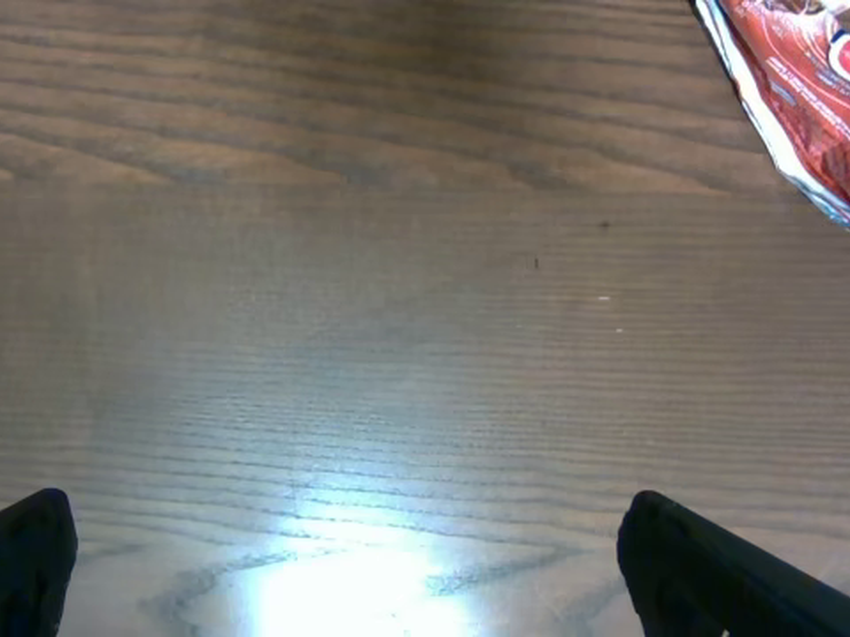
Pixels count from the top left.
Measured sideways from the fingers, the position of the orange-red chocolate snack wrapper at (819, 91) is 22.6 centimeters right.
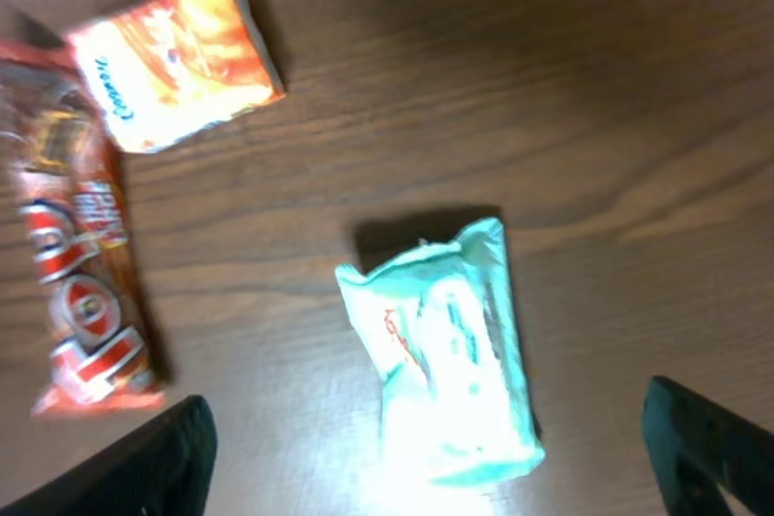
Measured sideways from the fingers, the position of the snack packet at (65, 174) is 15.4 centimeters left.
